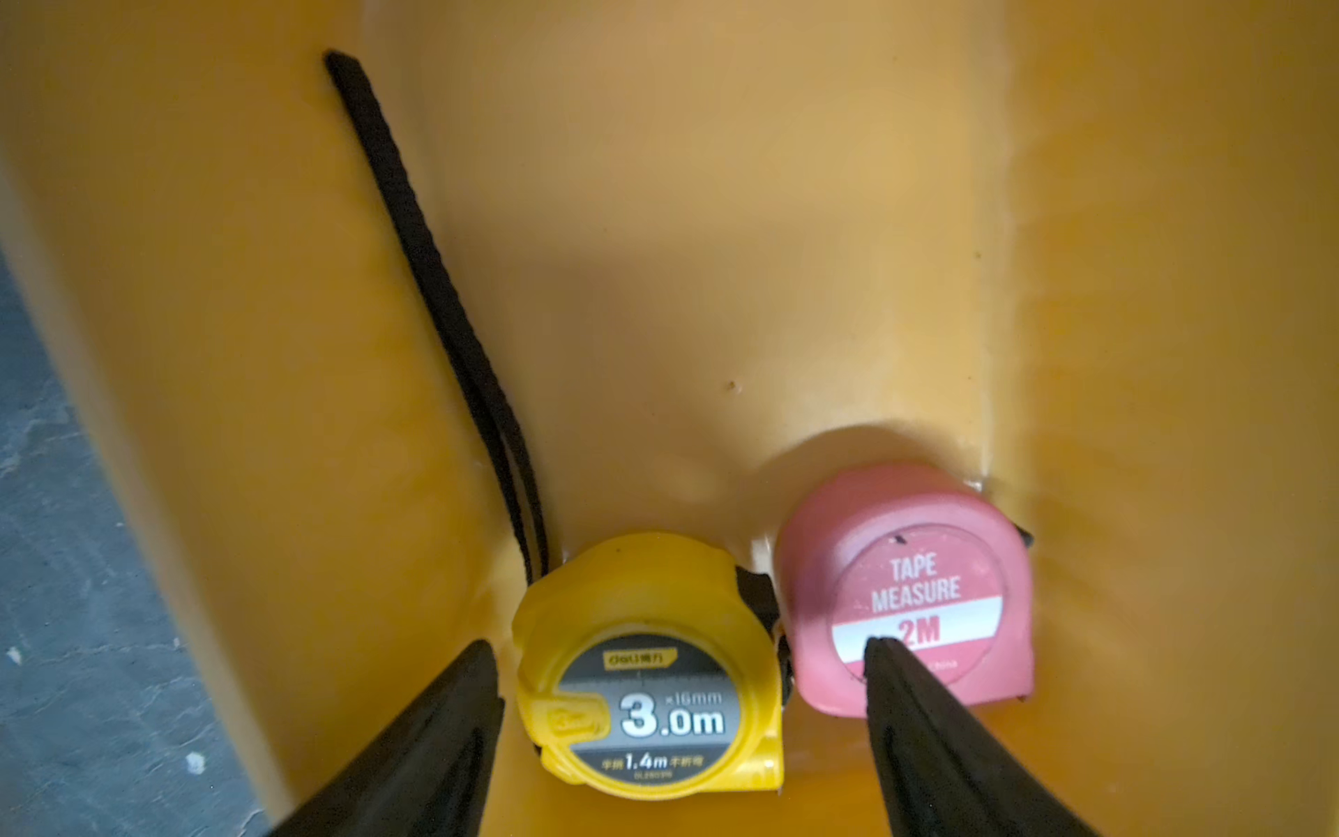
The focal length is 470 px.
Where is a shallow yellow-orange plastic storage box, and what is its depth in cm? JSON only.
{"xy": [816, 236], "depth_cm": 10.9}
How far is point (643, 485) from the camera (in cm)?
12.3
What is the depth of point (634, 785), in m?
0.104
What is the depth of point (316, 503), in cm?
7.4
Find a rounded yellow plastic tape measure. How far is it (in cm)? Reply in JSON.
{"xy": [648, 695], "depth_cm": 9.9}
